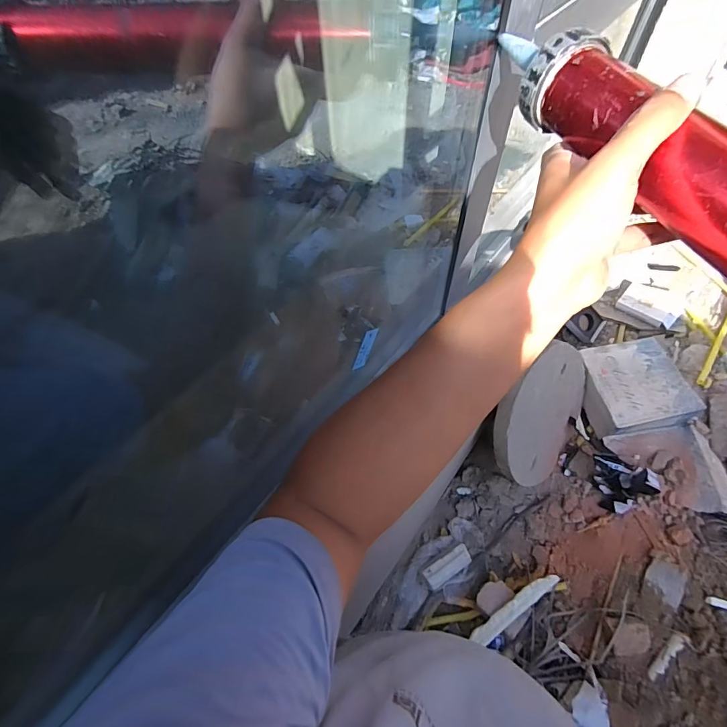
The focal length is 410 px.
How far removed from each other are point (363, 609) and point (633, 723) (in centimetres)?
77.5

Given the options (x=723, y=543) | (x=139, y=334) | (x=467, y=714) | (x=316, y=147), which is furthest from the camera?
(x=316, y=147)

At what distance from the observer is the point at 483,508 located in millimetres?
1489

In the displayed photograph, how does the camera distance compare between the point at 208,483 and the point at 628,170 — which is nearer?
the point at 628,170

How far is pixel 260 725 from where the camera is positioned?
0.578 feet

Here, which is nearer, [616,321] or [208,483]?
[208,483]

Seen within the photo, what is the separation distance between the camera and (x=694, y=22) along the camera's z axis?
162.0cm

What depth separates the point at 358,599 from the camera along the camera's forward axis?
4.303ft

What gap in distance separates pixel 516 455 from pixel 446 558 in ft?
1.456

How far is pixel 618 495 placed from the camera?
1370 millimetres

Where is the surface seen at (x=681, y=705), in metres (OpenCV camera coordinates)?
(0.885, 0.953, 1.146)

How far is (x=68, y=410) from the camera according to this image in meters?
1.682

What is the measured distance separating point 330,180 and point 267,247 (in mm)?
534

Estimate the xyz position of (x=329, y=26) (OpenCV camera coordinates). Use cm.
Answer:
(-15.8, -156.9, 191.4)

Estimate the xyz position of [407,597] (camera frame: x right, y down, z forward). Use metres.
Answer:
(0.143, 0.764, 1.341)

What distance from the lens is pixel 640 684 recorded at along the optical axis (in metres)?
1.198

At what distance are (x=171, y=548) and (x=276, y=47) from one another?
7.819ft

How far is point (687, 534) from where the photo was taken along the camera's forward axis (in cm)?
136.1

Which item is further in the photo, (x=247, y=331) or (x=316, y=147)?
(x=316, y=147)

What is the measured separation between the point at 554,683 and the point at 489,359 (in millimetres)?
1415

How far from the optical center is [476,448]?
5.326 ft

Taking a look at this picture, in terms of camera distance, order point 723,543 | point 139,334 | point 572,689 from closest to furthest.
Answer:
point 572,689 → point 723,543 → point 139,334

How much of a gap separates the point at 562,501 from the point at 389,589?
0.665m
